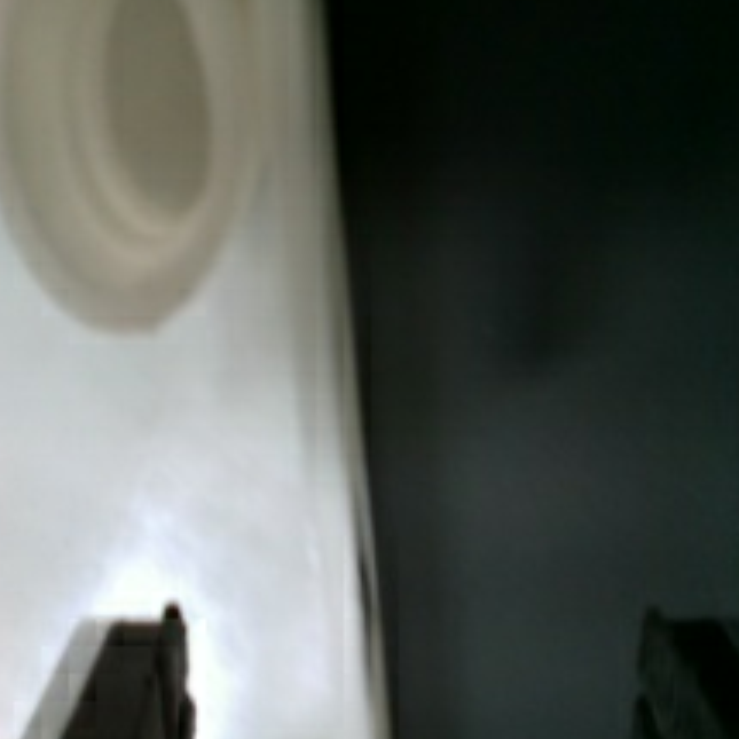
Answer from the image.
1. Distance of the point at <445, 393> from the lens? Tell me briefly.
About 10.7 cm from the camera.
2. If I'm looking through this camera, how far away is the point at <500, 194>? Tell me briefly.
Around 10.0 cm.
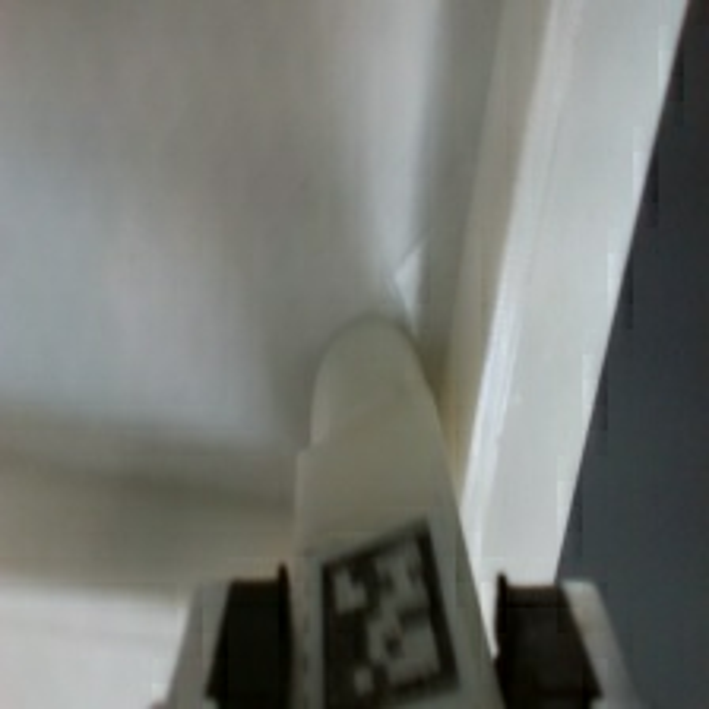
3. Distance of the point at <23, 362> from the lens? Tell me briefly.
About 12.9 cm from the camera.
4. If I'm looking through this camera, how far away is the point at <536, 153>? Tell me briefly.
Around 10.2 cm.
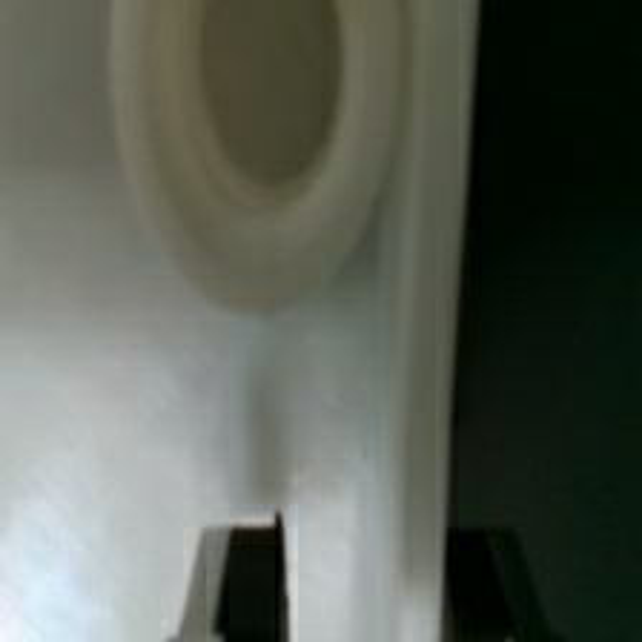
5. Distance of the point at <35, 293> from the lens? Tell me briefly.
About 10.4 cm from the camera.
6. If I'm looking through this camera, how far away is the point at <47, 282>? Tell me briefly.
Around 10.3 cm.
